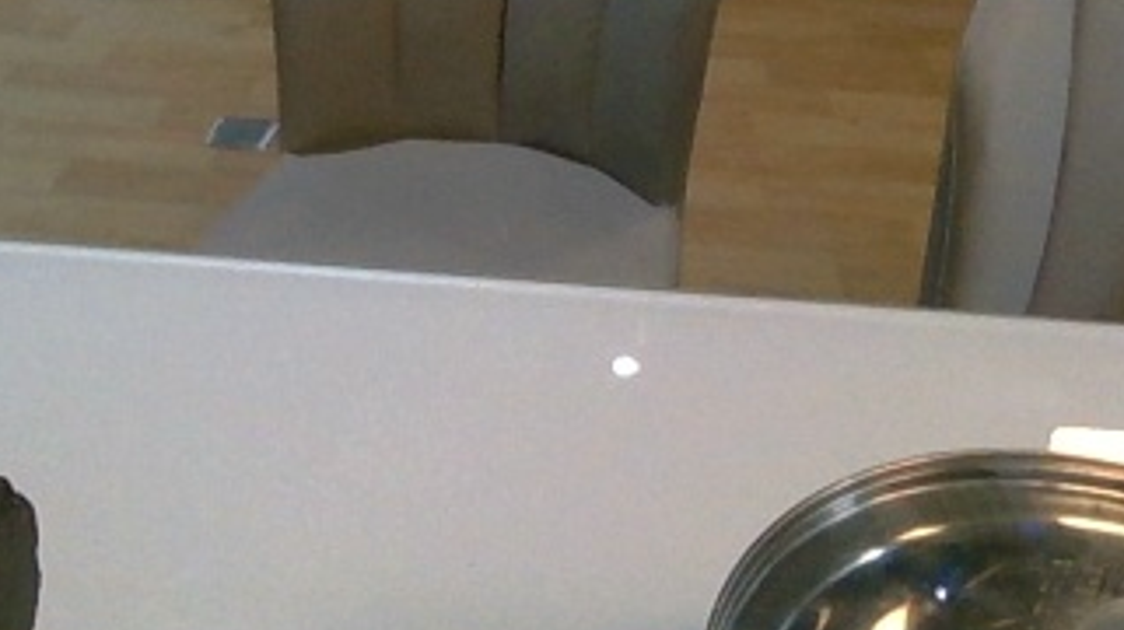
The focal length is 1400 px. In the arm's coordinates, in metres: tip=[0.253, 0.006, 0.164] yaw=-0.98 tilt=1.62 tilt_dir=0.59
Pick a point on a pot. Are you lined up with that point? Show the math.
Pot: pixel (761, 614)
Going straight down, the gripper lands: below the picture
Offset right in the picture ≈ 0.078 m
Offset up in the picture ≈ 0.221 m
Picture right, in the arm's axes = (cos(yaw), sin(yaw)) = (cos(-0.98), sin(-0.98)) = (0.557, -0.830)
Picture up, in the arm's axes = (-sin(yaw), cos(yaw)) = (0.830, 0.557)
Move = offset right · picture right + offset up · picture up = 0.078 · (0.557, -0.830) + 0.221 · (0.830, 0.557) = (0.227, 0.058) m
New position = tip + move = (0.253, 0.006) + (0.227, 0.058) = (0.480, 0.064) m
Length of the move = √(0.227² + 0.058²) = 0.234 m
Lined up (within 0.02 m)? 0.234 ≥ 0.02, so no
